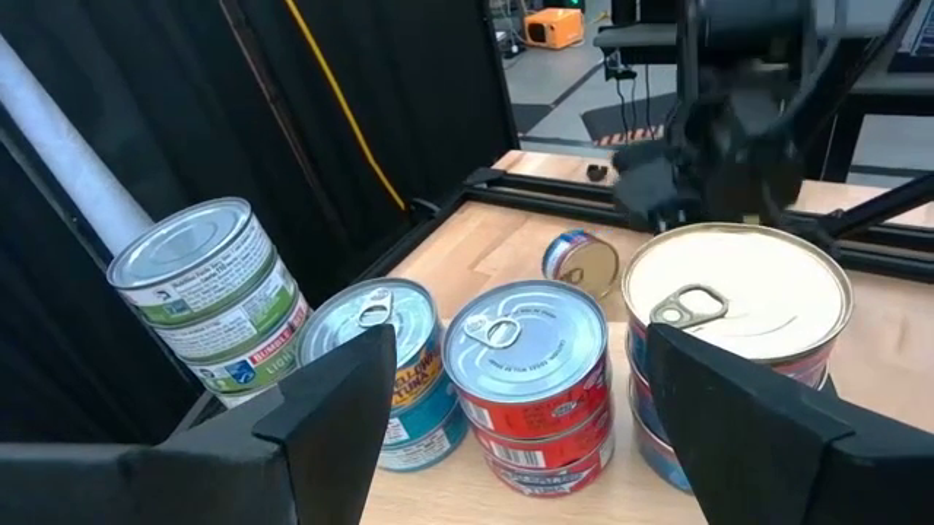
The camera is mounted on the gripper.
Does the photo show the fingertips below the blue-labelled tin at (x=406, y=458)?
No.
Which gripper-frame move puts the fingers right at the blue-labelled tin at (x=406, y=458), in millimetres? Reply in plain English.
51 mm left, 158 mm down and 141 mm forward, relative to the hand.
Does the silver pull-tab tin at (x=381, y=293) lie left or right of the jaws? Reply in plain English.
Going by the photo, left.
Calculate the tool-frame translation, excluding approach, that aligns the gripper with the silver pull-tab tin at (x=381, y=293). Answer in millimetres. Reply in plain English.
The alignment correction needed for the silver pull-tab tin at (x=381, y=293) in the gripper's frame is 69 mm left and 64 mm down.
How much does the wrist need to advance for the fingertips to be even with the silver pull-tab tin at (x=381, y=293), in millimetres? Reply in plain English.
Roughly 185 mm.
